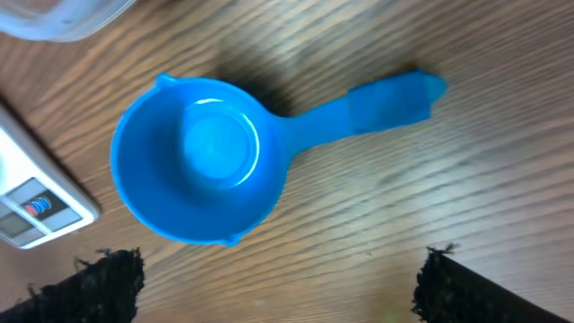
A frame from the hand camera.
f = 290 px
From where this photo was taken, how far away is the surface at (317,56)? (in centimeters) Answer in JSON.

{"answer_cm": 16.1}

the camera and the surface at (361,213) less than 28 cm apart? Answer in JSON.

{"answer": true}

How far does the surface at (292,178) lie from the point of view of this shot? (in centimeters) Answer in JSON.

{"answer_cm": 20.5}

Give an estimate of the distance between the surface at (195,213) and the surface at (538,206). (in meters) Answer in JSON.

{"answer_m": 0.200}

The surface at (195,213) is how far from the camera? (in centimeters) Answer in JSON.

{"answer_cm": 16.8}

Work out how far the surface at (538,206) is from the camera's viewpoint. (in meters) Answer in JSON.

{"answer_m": 0.168}

